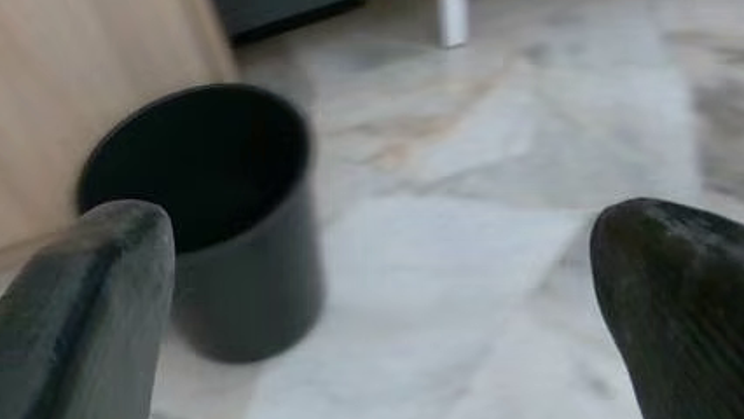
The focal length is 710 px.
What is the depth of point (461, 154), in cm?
110.3
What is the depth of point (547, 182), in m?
1.028
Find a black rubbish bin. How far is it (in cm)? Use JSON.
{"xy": [219, 154], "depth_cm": 95.8}
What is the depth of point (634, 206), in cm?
9.5
